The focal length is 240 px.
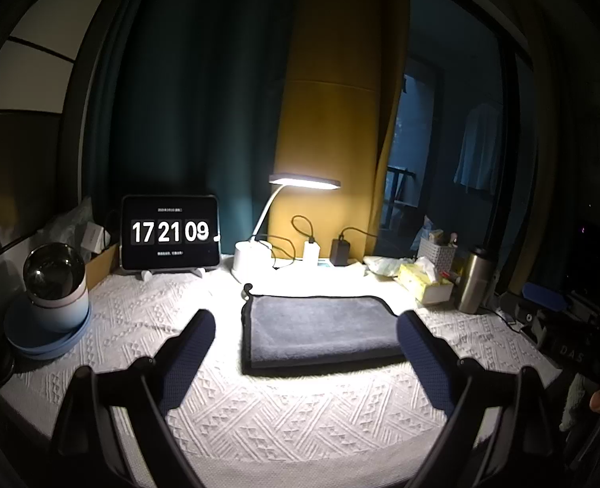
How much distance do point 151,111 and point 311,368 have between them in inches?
26.59

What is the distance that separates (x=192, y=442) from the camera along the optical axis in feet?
0.587

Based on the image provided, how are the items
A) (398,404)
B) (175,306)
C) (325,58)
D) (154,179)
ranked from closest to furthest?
(398,404) → (175,306) → (325,58) → (154,179)

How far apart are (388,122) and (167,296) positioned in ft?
2.162

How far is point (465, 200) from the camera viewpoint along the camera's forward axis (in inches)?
70.93

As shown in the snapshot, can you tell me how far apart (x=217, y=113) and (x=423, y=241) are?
70.6 cm

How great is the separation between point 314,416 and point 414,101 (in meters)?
2.922

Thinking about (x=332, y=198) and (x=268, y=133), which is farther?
(x=332, y=198)

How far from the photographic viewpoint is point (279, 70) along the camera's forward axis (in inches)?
20.37

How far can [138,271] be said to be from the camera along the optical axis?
0.475 meters

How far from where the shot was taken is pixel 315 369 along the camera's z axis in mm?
330

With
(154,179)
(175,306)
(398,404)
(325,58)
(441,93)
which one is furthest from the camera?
(441,93)

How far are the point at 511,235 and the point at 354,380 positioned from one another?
1.281 m

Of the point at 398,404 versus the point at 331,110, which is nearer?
the point at 398,404

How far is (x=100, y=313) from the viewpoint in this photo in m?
0.324

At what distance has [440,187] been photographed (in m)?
2.092

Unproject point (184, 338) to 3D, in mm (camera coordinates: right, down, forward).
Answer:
(-46, 37, 83)

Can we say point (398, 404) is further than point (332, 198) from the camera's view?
No

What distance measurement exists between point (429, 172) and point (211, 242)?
93.78 inches

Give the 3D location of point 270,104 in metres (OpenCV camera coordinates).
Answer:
(-0.078, -0.357, 0.549)

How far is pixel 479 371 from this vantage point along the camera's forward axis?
5.9 cm

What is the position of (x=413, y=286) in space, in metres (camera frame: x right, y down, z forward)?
(0.277, 0.103, 0.545)

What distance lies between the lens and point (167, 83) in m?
0.453
